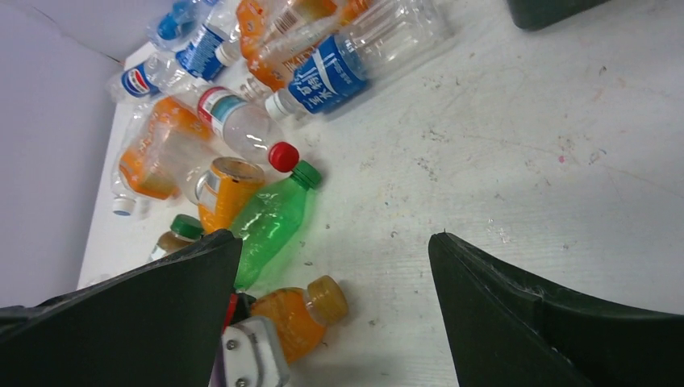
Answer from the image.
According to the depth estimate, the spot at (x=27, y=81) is 71.3 centimetres from the camera.
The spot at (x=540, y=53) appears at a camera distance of 29.1 centimetres.
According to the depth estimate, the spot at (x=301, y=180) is 37.6 centimetres from the camera.
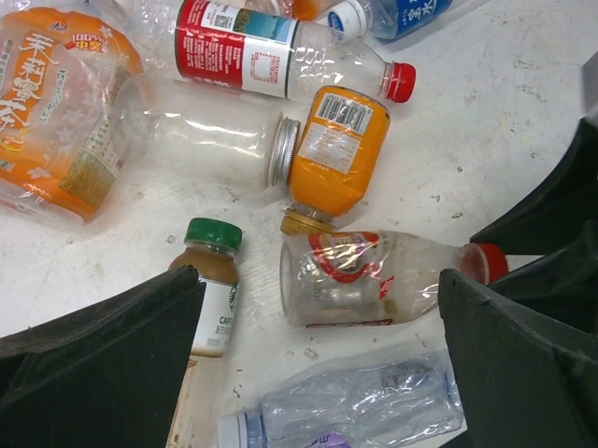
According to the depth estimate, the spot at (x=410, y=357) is 31.7 centimetres from the camera.
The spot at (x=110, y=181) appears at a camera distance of 31.8 centimetres.
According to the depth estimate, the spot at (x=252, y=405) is 30.5 centimetres from the camera.
